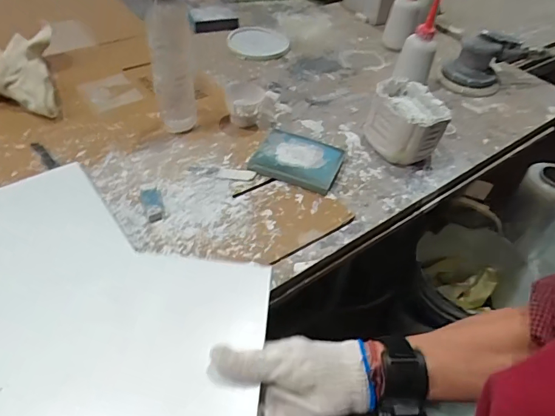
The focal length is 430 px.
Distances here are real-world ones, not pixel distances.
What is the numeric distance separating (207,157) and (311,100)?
0.240 meters

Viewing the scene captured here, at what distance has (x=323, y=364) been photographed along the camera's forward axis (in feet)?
1.179

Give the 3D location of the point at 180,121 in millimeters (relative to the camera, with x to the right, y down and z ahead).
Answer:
(-149, -132, 660)

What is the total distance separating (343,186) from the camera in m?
0.624

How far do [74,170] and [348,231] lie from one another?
0.364 meters

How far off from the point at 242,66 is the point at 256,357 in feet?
2.019

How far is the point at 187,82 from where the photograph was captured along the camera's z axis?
0.600m

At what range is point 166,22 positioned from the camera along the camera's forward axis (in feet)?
1.783

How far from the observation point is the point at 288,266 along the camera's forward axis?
1.702 ft

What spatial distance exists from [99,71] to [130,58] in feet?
0.192

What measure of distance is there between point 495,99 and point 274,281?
588 mm

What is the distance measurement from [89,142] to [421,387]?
0.541m

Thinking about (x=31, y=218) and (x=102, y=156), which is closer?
(x=31, y=218)

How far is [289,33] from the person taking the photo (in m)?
0.938

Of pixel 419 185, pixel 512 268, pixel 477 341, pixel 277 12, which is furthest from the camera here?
pixel 512 268

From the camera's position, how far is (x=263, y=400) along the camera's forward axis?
0.371 meters

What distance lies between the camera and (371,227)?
573 millimetres

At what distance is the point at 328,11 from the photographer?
106.1cm

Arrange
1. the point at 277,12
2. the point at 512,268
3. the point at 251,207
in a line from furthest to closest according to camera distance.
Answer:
the point at 512,268, the point at 277,12, the point at 251,207

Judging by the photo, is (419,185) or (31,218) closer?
(31,218)

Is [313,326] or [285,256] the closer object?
[285,256]

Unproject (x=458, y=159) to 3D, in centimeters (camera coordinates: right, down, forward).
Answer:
(28.4, -7.6, 69.9)

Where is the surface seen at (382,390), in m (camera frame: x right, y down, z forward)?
(0.086, 0.150, 0.355)
